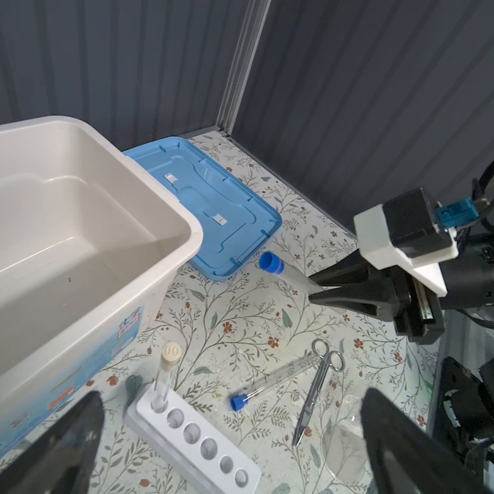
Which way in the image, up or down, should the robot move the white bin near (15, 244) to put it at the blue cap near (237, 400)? Down.
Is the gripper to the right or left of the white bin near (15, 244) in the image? Right.
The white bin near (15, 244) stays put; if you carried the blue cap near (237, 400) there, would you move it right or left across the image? Left.
